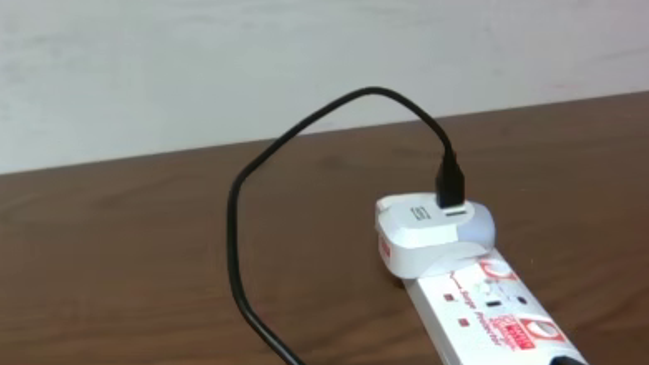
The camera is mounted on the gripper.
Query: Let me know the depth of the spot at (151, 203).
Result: 50.4 cm.
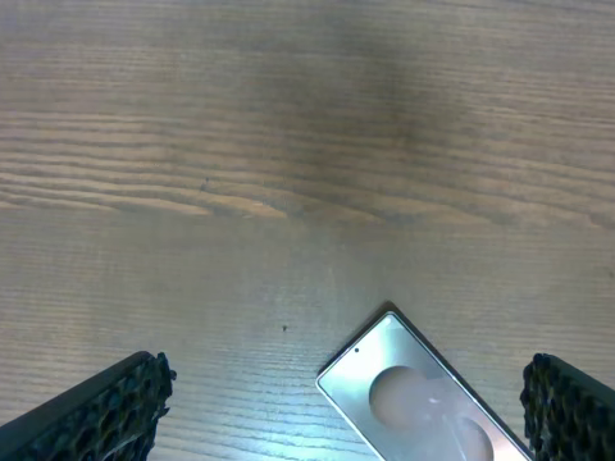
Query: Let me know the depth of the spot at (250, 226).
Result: 33.4 cm.
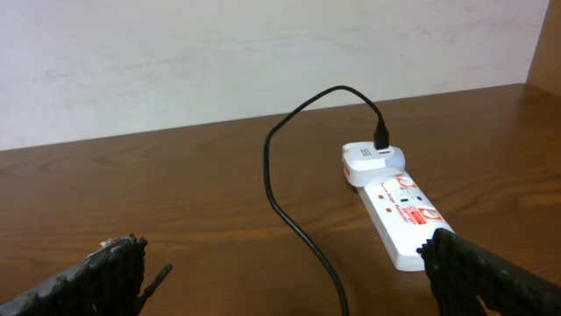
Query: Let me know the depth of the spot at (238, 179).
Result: 42.8 cm.
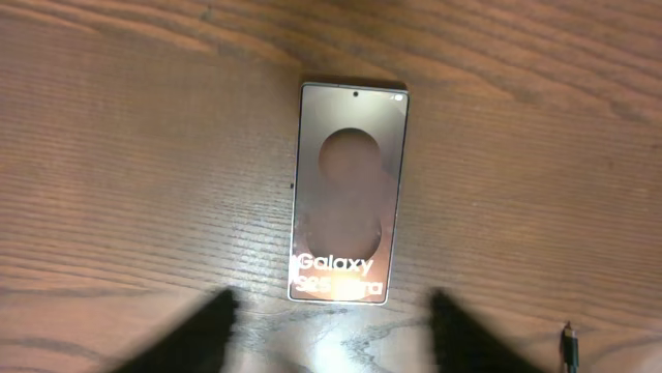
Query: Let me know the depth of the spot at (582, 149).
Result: 26.4 cm.
